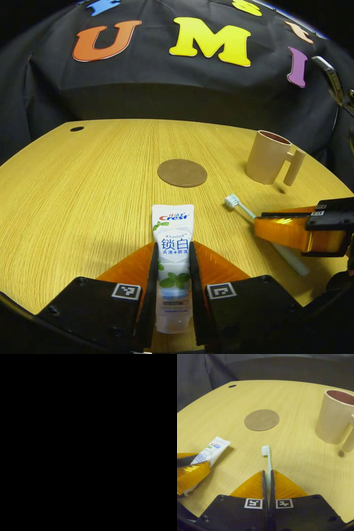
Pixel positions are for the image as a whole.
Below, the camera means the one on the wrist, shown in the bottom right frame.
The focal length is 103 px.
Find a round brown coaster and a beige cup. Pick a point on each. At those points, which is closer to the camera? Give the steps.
Round brown coaster: pixel (261, 419), depth ≈ 26.2 cm
Beige cup: pixel (337, 417), depth ≈ 13.8 cm
Compare the depths: 13.8 < 26.2
Closer: beige cup
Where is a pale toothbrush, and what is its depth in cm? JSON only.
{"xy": [268, 458], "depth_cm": 16.4}
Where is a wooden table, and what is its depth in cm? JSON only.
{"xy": [294, 460], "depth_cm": 16.3}
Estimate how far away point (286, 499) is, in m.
0.064
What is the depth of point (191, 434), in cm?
23.9
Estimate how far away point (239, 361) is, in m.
0.570
